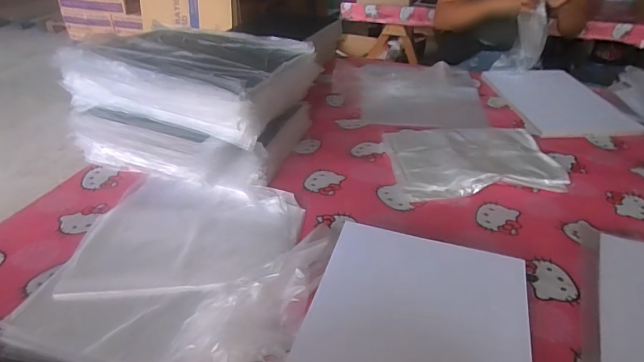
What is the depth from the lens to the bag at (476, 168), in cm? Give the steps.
Edge pixels: (393, 173), (566, 171)
Real size across the line of sight ≈ 35.6 cm
Size in pixels = √((566 − 393)² + (173 − 171)²) = 173 px
Focal length ≈ 420 px
Depth = focal length × real size / size in pixels = 420 × 35.6 / 173 = 86.4 cm
